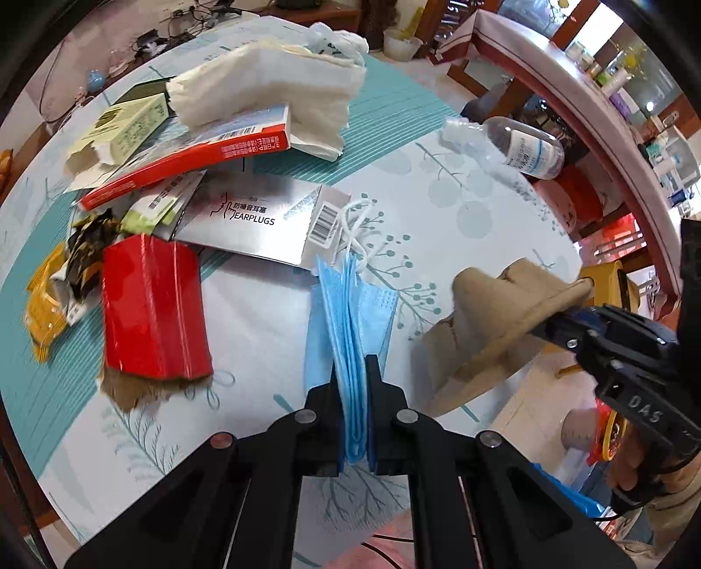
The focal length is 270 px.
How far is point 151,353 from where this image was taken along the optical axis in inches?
4.11

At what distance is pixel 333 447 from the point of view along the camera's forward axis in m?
0.071

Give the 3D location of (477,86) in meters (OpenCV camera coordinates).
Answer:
(0.878, -1.431, 1.262)

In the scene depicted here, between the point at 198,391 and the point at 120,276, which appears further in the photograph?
the point at 198,391

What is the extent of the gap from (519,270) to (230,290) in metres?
0.161

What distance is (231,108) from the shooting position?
14.0 centimetres

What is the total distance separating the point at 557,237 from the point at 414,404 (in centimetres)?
22.0

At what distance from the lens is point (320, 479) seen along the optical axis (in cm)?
13.5

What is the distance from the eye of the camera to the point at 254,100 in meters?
0.142

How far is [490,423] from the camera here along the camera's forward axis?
15.8 cm

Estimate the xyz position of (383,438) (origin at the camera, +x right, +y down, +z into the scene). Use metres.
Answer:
(0.010, 0.042, 0.072)

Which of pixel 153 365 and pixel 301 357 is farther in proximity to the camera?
pixel 301 357

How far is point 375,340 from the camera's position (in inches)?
5.59

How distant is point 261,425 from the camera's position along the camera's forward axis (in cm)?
13.8

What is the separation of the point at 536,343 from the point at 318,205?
0.144 meters

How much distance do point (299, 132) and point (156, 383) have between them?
0.196 m

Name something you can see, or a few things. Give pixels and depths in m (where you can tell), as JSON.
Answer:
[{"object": "red box", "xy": [154, 307], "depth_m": 0.108}, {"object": "red-and-white box", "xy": [197, 153], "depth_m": 0.108}, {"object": "yellow wrapper", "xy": [44, 307]}, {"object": "floral tablecloth", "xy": [460, 210], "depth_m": 0.192}]

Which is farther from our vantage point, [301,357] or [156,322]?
[301,357]
